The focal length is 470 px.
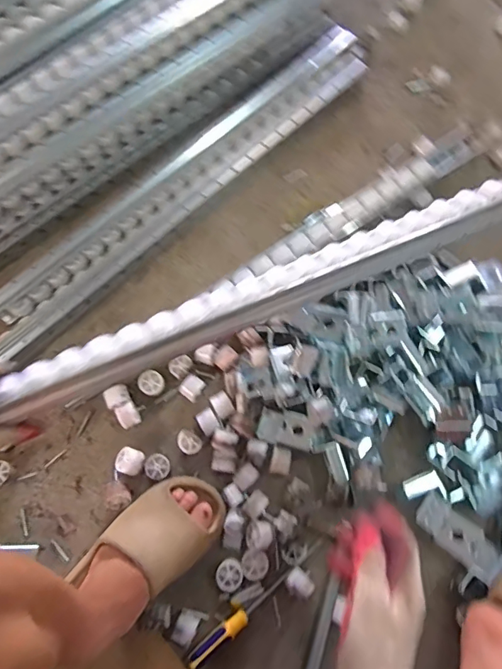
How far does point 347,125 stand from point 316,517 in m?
0.69

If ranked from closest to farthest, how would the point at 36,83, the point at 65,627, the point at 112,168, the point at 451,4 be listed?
1. the point at 65,627
2. the point at 36,83
3. the point at 112,168
4. the point at 451,4

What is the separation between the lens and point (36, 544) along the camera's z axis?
0.64 m

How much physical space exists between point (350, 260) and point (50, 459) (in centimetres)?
51.8

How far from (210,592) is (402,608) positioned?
0.32 metres

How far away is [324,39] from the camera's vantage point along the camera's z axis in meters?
0.90

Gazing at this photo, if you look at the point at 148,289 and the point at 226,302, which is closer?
the point at 226,302

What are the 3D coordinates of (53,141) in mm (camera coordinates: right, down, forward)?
(-310, -303, 739)

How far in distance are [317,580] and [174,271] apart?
20.24 inches

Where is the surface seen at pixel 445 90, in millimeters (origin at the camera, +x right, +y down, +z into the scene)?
(376, -472, 908)

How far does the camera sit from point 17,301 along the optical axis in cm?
74.4

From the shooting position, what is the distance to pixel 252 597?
0.63 metres

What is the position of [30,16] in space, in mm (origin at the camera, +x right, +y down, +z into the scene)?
(-350, -504, 746)

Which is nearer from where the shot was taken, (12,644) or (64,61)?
(12,644)

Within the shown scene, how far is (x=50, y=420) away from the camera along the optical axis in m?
0.71

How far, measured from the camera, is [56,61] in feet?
2.40

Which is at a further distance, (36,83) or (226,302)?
(36,83)

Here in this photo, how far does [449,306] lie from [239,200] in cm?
39.4

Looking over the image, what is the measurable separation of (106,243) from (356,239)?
1.374 ft

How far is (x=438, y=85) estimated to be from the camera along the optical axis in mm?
910

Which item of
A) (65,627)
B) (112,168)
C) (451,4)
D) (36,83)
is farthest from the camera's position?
(451,4)

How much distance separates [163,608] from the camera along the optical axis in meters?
0.61

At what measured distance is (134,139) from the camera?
2.675 ft
